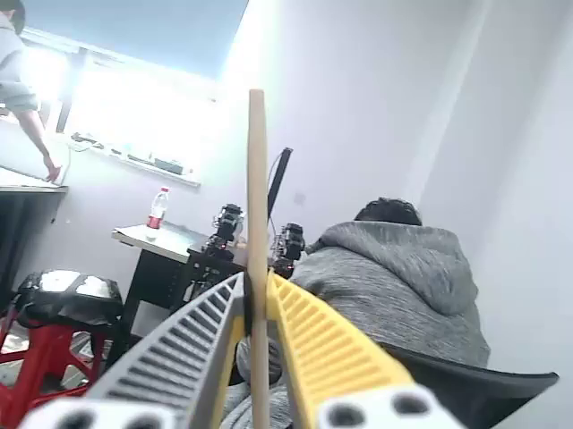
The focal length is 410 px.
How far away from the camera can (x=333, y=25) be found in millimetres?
2106

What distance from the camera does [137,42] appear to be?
85.15 inches

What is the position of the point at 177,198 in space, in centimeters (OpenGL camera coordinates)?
(-53.0, 5.9, -217.5)

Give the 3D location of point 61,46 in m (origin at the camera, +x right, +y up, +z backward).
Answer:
(-1.151, 0.873, -2.181)

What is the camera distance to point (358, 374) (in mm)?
87

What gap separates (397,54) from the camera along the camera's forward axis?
2086mm

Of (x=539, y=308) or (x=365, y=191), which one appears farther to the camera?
(x=365, y=191)

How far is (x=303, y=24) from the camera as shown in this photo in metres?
2.117

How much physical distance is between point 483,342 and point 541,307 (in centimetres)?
53.8

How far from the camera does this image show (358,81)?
6.901ft

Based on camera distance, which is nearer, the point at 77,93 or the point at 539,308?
the point at 539,308

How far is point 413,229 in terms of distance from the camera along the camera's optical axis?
0.872 meters

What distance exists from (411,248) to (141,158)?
1.754 metres

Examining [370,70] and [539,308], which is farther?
[370,70]

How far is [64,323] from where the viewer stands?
56.58 inches

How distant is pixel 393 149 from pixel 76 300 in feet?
5.224

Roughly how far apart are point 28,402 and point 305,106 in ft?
5.664

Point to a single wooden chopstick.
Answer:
(257, 178)
